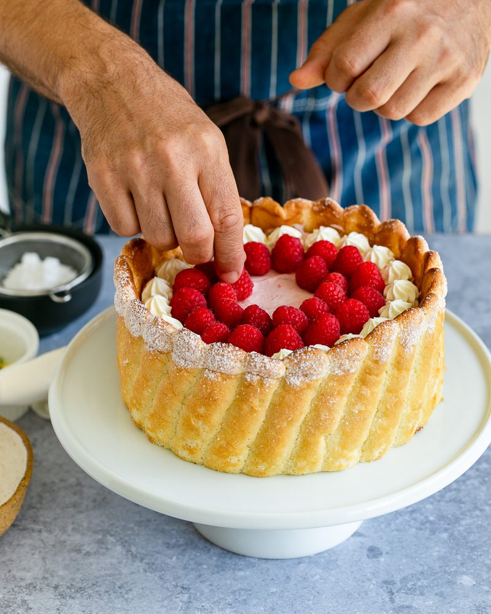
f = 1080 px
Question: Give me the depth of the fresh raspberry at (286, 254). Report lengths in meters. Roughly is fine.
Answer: Roughly 0.76 m.

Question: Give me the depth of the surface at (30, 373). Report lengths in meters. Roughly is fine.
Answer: Roughly 0.76 m.

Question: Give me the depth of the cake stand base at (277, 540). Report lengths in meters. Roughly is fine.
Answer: Roughly 0.68 m.

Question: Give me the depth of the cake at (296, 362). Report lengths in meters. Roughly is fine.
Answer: Roughly 0.63 m.

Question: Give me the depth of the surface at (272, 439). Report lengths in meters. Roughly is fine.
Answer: Roughly 0.64 m.

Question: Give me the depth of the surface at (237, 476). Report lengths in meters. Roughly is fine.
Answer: Roughly 0.65 m.

